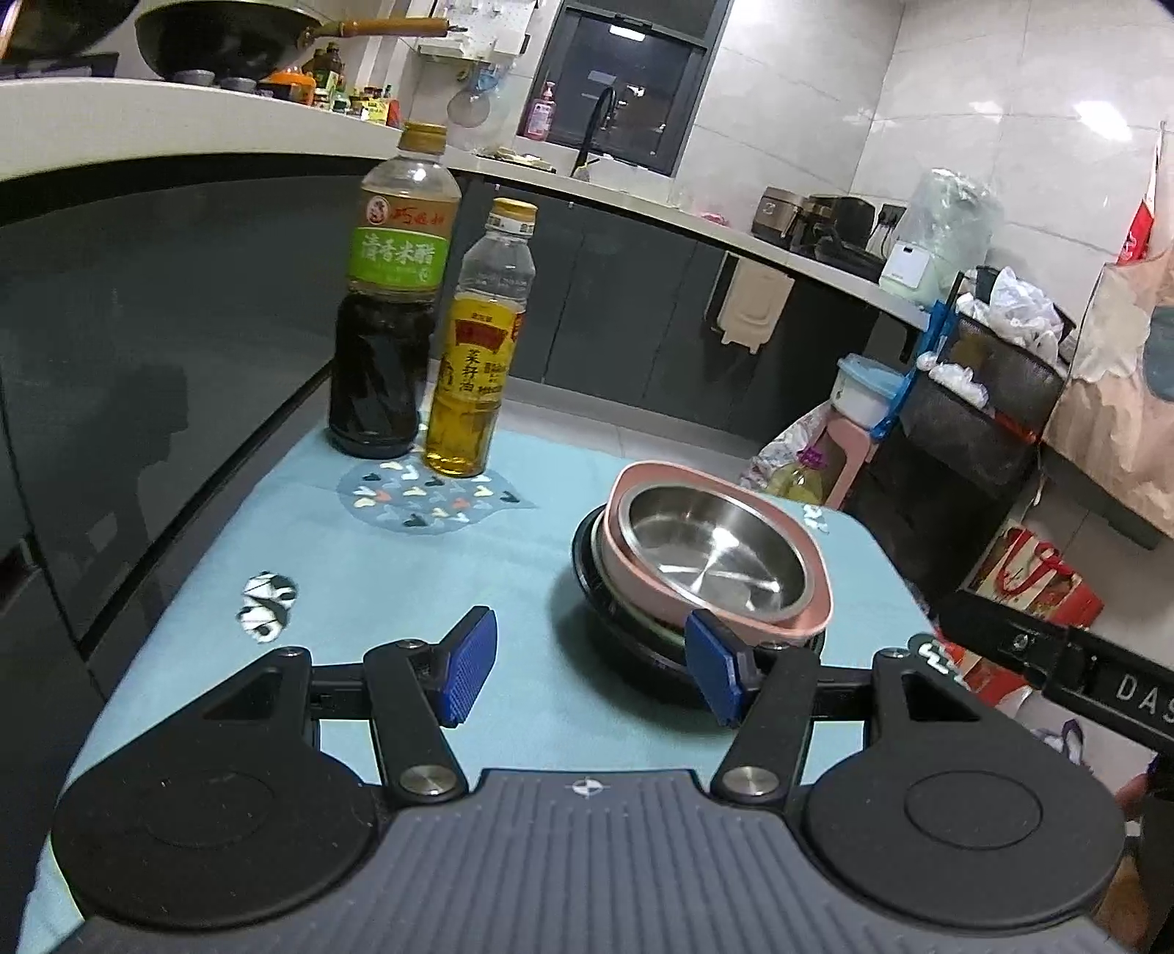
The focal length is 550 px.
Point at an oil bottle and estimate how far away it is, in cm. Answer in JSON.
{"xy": [486, 312], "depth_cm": 37.1}
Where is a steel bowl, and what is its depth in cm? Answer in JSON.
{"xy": [706, 544], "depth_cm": 35.2}
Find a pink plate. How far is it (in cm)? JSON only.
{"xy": [625, 574], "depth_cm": 27.1}
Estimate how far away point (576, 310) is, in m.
1.695
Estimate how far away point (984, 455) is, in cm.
90.2
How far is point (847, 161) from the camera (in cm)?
189.0
